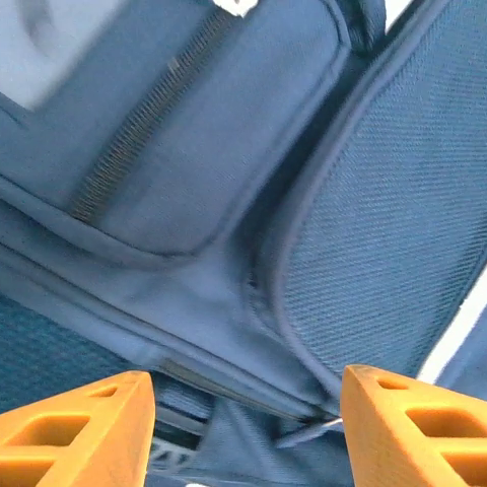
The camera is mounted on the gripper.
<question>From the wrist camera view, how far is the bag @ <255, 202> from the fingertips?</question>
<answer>2.5 in</answer>
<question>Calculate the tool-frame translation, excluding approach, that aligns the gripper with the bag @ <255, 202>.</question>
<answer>right 0.2 in, up 0.9 in</answer>
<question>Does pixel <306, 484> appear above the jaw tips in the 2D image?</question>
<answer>no</answer>
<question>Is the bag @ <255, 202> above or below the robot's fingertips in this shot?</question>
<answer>above</answer>
